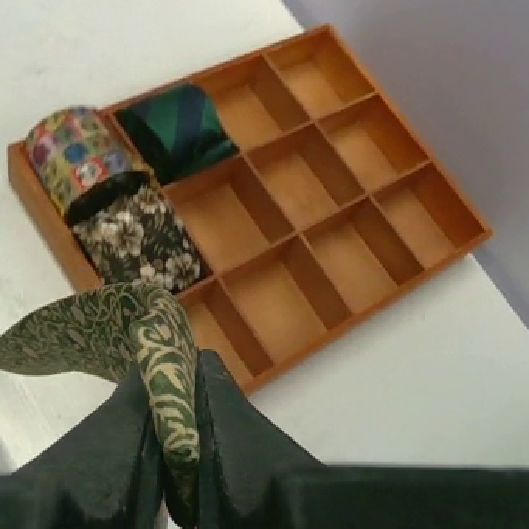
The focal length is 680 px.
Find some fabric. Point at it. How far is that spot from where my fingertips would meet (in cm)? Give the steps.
Where the fingertips would meet: at (178, 365), depth ≈ 14.9 cm
Fabric: at (171, 124), depth ≈ 53.5 cm
Ahead = object depth − fingertip depth = 53.5 − 14.9 = 38.6 cm
Right of the fingertips ≈ -1.3 cm
Down from the fingertips ≈ -14.3 cm
Distance = √(ahead² + right² + down²) = √(38.6² + (-1.3)² + (-14.3)²) = 41.2 cm
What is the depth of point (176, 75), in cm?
65.6
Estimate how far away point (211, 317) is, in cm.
55.5
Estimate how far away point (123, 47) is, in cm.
65.4
